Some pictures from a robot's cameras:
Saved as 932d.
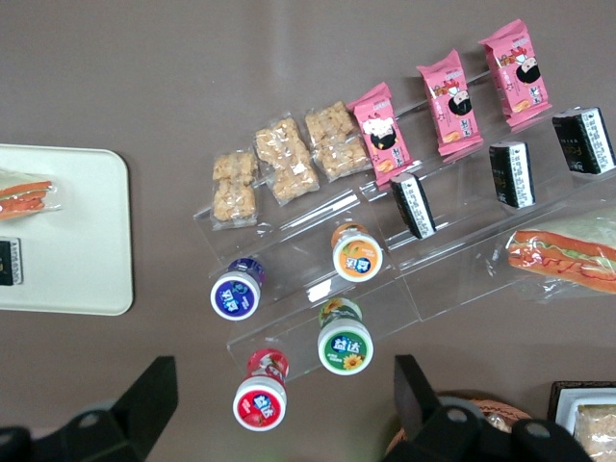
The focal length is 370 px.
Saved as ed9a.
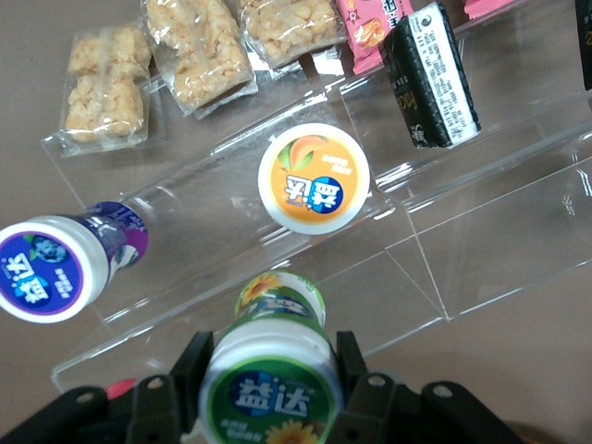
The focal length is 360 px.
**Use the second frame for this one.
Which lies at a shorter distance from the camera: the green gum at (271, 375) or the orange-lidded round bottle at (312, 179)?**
I'd say the green gum.

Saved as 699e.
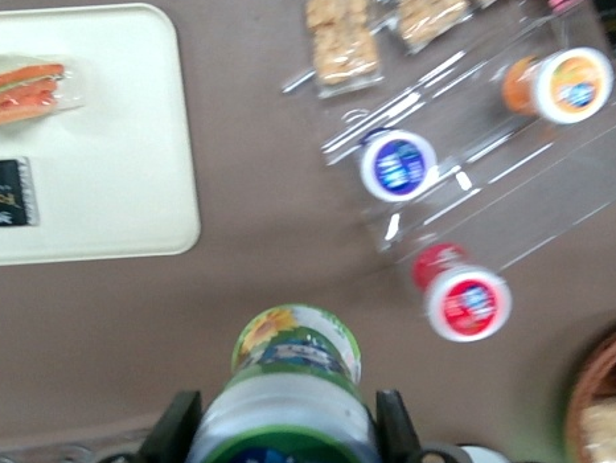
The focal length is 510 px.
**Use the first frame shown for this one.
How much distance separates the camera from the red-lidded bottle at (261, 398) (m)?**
About 0.38 meters.

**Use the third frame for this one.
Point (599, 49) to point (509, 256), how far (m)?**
Straight line: 0.24 meters.

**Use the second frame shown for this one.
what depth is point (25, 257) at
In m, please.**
Roughly 0.18 meters.

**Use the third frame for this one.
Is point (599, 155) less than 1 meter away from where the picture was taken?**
yes

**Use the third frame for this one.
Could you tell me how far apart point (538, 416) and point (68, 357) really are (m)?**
Somewhere around 0.60 meters.

